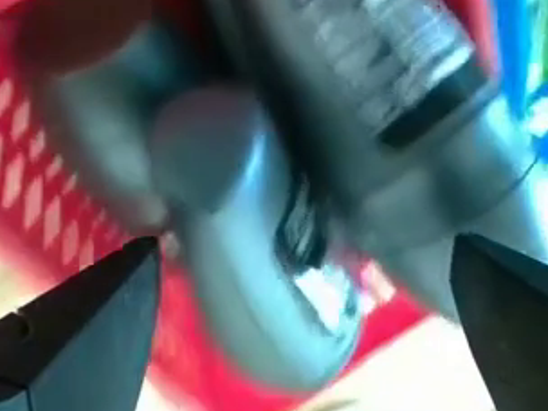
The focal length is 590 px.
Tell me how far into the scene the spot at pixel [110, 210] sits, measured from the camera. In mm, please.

About 144 millimeters

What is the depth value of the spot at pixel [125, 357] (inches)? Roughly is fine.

About 3 inches

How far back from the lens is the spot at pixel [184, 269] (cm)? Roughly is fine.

About 12 centimeters

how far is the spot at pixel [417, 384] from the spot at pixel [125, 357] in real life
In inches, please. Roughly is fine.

About 11 inches

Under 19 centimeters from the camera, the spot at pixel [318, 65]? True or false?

True

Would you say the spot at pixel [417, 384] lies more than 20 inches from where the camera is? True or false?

False

